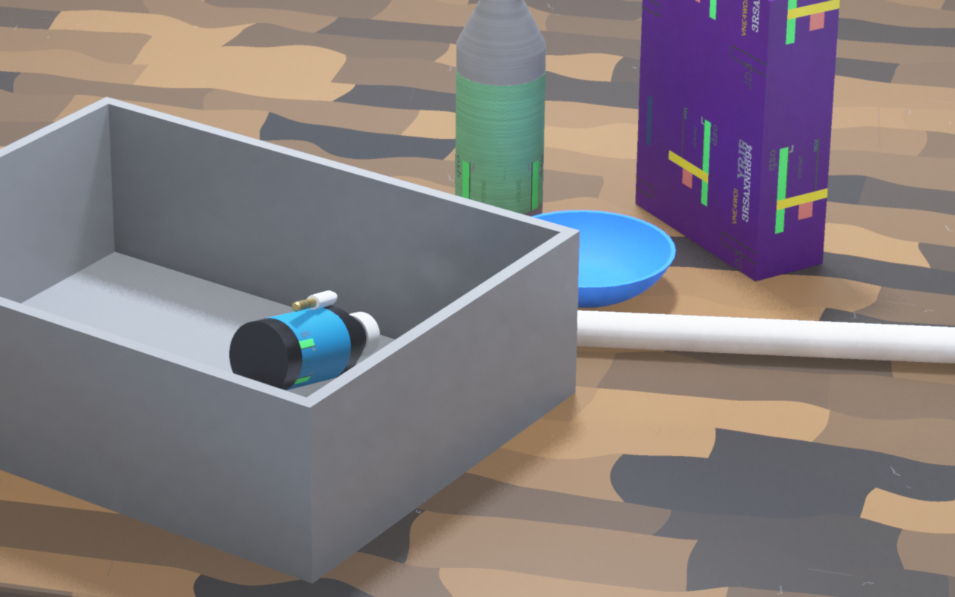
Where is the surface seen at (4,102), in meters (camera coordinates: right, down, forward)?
(-0.384, -0.159, 2.596)

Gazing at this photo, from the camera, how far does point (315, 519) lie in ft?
6.273

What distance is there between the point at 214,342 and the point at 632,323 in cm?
28.8

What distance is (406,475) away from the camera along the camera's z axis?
199.0cm

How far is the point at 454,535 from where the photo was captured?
198.1cm

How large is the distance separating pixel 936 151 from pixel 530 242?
53.1 cm

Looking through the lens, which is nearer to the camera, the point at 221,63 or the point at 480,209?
the point at 480,209

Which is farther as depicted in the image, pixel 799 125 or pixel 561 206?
pixel 561 206

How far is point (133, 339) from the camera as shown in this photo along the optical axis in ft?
7.254

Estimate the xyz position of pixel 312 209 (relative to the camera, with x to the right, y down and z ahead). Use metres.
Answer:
(-0.114, -0.062, 2.214)

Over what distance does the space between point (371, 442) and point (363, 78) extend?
2.480 ft

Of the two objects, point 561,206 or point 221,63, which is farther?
point 221,63

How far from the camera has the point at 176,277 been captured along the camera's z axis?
2300 millimetres

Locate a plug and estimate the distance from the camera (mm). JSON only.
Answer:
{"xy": [315, 301], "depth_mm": 2112}

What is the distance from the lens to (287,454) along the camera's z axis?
1.899 metres

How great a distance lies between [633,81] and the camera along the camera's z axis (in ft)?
8.697

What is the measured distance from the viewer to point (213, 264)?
228.6cm

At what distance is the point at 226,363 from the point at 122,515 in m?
0.209
